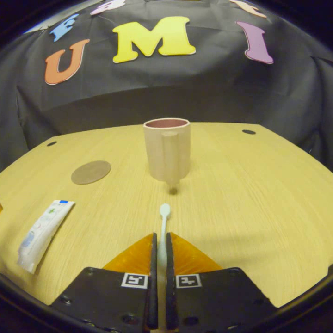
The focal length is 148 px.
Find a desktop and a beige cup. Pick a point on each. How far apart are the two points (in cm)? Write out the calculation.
Desktop: pixel (261, 194), depth ≈ 20.3 cm
Beige cup: pixel (167, 149), depth ≈ 18.4 cm
Offset across the image ≈ 17.2 cm
Depth offset = 20.3 - 18.4 = 1.9 cm
Distance = √(offset across the image² + depth offset²) = √(17.2² + 1.9²) = 17.3 cm
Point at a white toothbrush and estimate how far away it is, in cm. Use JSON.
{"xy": [163, 217], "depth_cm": 17.8}
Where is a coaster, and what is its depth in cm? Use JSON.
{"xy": [91, 172], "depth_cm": 29.8}
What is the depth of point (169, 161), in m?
0.193
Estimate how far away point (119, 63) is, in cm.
45.2
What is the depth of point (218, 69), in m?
0.431
